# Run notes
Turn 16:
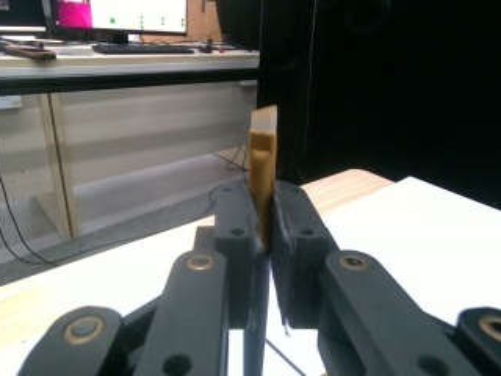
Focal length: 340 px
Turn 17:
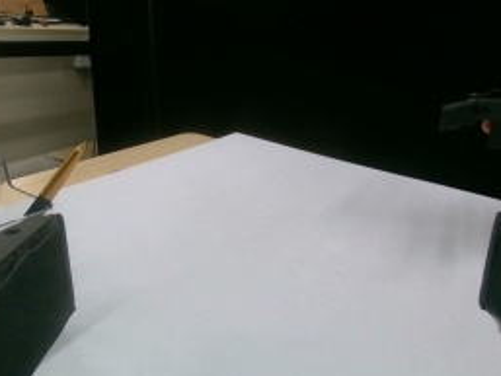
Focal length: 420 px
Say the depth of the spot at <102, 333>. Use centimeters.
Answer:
26.6 centimetres
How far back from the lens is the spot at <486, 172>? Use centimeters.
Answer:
116.9 centimetres
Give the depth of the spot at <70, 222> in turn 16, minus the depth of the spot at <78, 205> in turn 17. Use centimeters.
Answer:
101.1 centimetres
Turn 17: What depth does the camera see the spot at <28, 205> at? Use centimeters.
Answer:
23.7 centimetres
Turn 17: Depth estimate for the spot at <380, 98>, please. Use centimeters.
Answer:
127.3 centimetres
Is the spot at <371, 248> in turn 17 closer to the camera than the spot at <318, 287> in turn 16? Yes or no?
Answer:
no
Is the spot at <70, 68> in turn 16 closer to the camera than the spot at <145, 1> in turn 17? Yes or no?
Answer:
yes
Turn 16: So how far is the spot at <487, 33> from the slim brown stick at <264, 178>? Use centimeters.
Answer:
127.4 centimetres
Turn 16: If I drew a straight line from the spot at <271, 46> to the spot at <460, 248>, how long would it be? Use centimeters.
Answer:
107.9 centimetres
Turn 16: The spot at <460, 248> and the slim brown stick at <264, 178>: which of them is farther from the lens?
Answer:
the spot at <460, 248>
